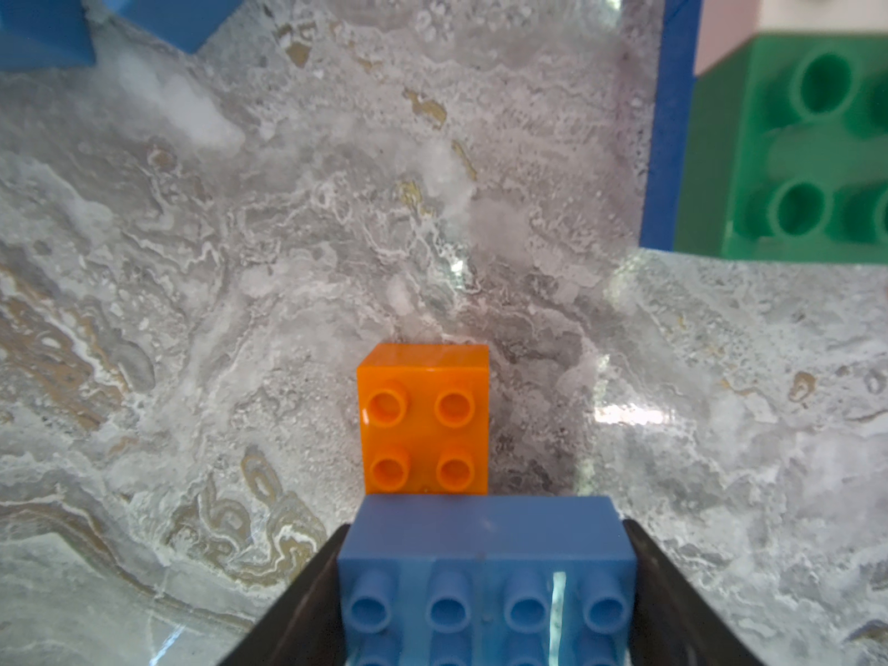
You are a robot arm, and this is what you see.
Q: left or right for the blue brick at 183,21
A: left
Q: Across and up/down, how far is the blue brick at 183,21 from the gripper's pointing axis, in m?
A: left: 0.07 meters; up: 0.11 meters
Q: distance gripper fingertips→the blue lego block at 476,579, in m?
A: about 0.02 meters
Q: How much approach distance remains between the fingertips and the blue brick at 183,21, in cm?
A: about 4 centimeters
